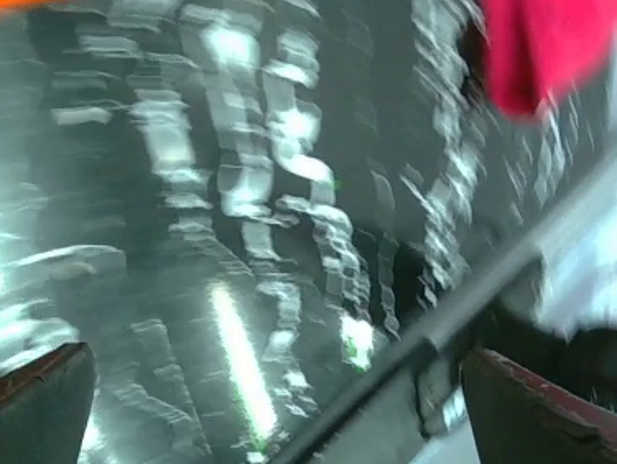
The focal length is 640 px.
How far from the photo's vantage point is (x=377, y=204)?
0.419 metres

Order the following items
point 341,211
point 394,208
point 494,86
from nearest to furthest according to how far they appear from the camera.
point 341,211
point 394,208
point 494,86

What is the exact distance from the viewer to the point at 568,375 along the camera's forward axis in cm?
49.3

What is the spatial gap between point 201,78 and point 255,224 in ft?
0.282

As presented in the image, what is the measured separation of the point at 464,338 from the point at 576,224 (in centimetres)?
21.5

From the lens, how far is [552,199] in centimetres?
62.1

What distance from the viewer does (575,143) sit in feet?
2.022

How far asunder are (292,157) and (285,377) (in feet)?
0.473

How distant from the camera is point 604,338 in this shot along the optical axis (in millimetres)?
500

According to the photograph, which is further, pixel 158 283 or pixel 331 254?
pixel 331 254

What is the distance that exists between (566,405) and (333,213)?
288mm

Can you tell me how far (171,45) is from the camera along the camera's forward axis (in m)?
0.276

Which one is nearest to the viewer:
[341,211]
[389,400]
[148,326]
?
[148,326]

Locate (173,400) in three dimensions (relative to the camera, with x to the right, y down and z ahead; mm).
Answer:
(-73, 91, 338)

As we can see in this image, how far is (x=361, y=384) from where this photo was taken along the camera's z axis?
1.551ft

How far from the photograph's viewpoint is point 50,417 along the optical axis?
11.8cm

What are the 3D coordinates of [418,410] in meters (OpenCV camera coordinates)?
(0.094, 0.153, 0.541)

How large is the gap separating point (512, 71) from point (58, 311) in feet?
1.133

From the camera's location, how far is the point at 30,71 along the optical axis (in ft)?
0.774

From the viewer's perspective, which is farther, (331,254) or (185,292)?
(331,254)

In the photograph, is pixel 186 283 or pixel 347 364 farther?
pixel 347 364

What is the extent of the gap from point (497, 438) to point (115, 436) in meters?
0.243

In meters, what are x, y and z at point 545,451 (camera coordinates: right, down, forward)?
(0.038, 0.036, 0.103)
